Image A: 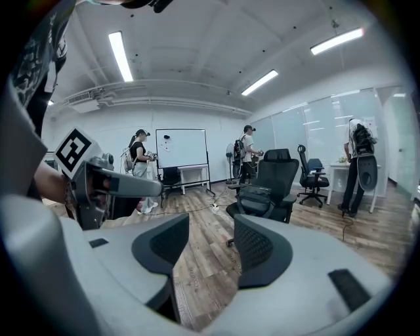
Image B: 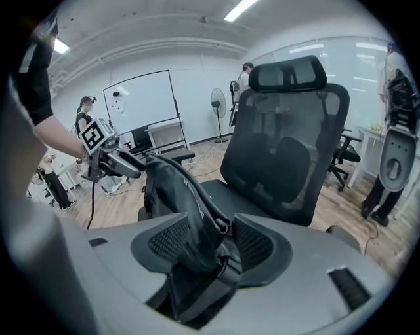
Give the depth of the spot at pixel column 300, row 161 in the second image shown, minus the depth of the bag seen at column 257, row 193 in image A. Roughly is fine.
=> -58 cm
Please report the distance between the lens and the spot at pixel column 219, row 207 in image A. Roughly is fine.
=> 188 cm
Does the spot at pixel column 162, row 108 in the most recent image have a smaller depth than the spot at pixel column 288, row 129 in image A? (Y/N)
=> Y
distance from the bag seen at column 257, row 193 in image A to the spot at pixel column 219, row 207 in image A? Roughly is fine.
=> 122 cm
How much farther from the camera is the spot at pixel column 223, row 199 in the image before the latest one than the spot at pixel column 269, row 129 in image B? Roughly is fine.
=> 186 cm
